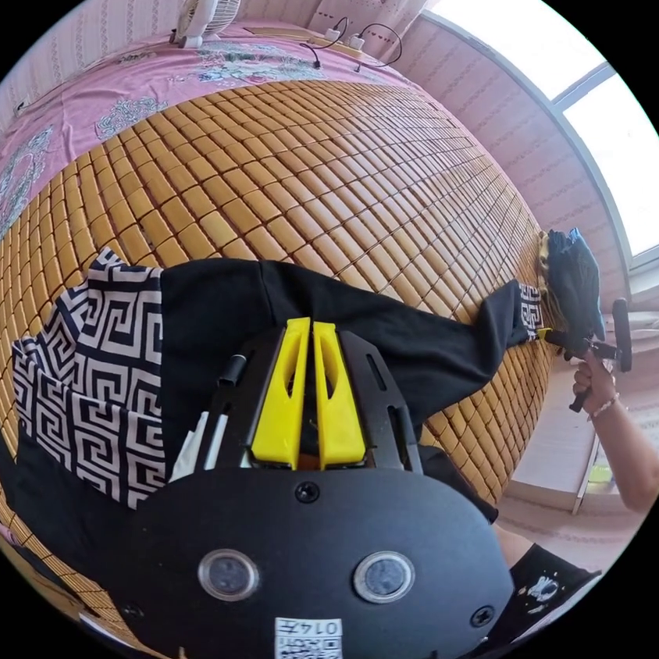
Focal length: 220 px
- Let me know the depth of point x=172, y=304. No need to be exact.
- 16 cm.
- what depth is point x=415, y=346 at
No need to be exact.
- 24 cm.
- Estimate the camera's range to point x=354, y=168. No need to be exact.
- 27 cm.
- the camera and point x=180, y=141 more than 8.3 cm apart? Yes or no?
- Yes.
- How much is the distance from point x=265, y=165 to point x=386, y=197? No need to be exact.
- 17 cm.
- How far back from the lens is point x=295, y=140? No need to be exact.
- 24 cm.
